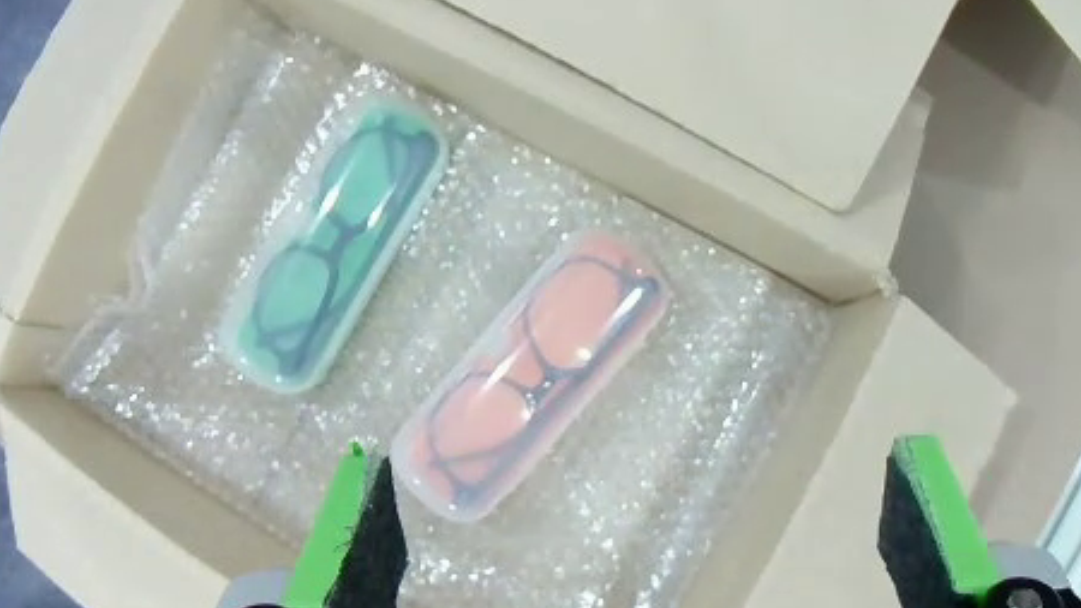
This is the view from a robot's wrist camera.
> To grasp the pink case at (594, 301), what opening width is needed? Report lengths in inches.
2.5
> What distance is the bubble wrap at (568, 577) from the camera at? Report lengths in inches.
16.7
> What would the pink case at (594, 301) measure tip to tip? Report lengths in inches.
6.7
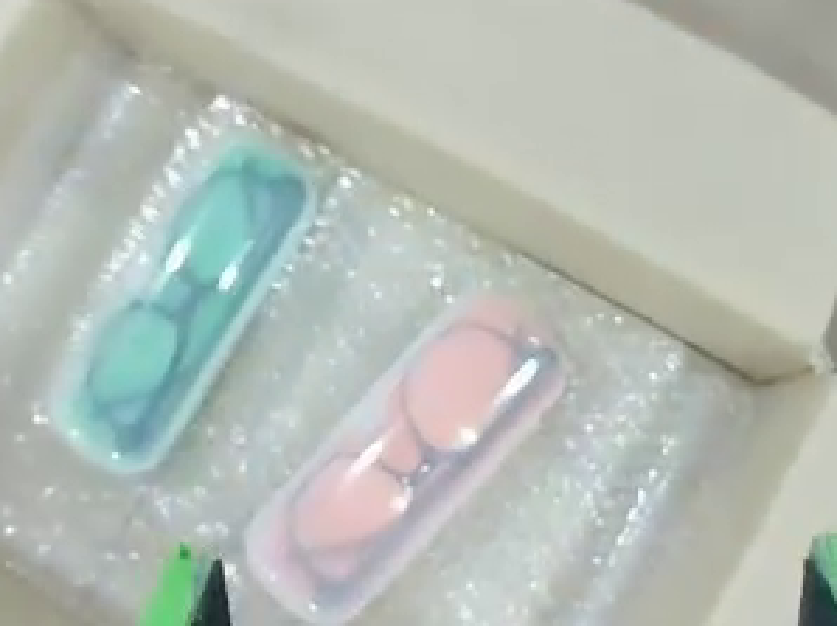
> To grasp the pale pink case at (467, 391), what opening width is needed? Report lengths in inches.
2.5
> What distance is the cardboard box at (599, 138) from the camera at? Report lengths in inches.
15.5
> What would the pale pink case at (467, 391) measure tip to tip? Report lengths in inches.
6.7
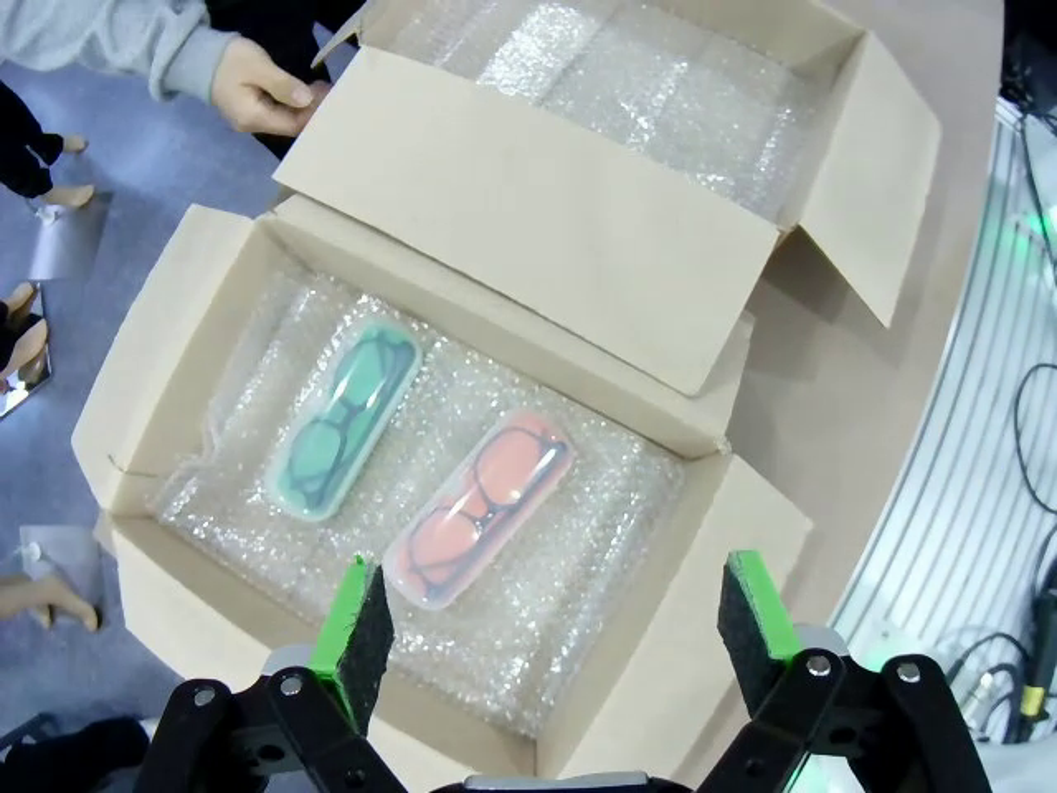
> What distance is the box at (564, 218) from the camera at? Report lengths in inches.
15.3
